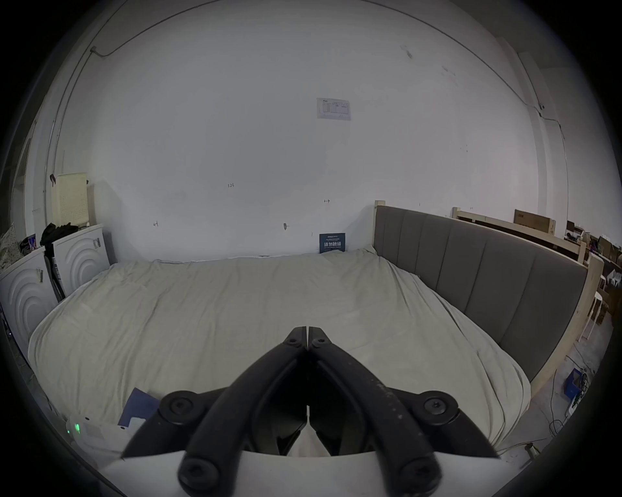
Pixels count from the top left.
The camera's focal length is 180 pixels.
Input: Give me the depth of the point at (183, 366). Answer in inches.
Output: 12.8
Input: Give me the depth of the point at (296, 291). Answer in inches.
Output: 28.0
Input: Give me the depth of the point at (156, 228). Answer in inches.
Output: 41.1
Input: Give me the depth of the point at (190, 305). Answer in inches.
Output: 22.7
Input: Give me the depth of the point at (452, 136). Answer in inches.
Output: 43.5
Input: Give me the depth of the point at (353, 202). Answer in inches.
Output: 46.8
